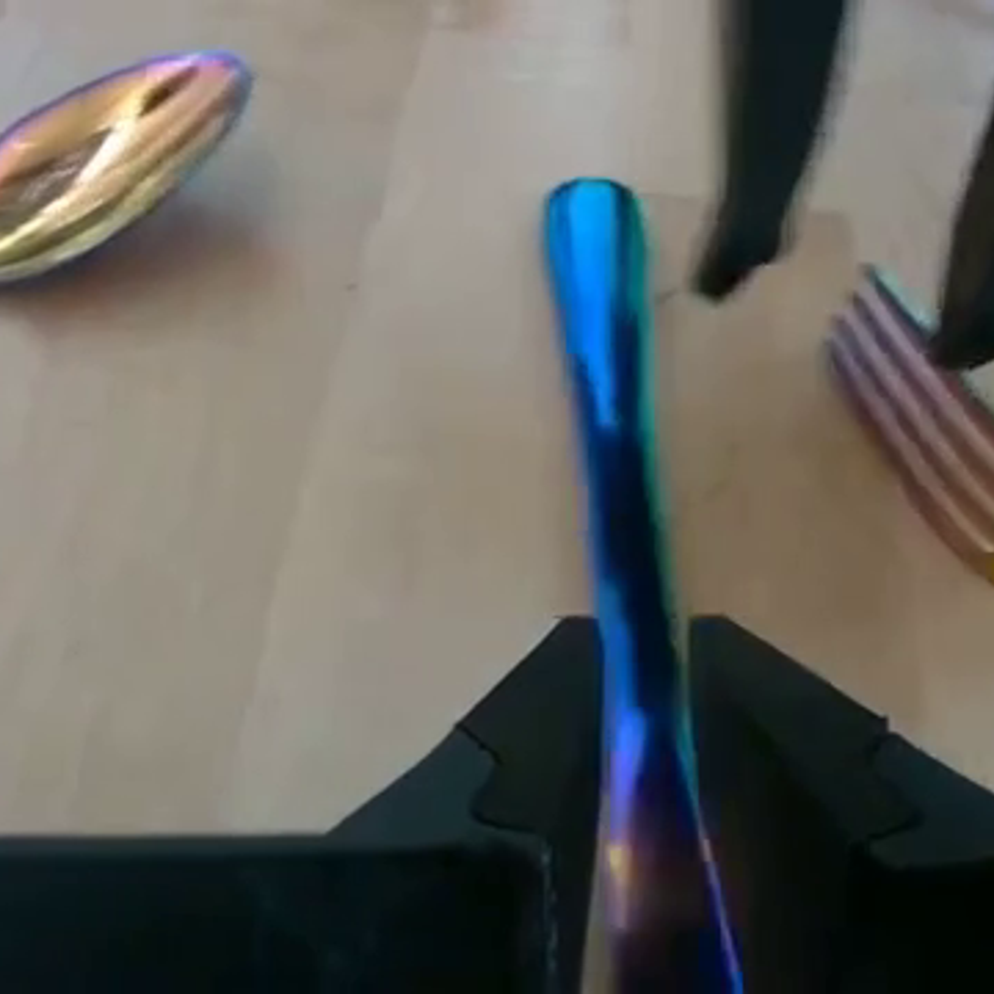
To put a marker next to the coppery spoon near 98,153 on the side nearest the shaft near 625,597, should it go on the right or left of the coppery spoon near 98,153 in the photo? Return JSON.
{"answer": "right"}
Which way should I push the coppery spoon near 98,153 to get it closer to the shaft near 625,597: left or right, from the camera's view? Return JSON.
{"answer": "right"}
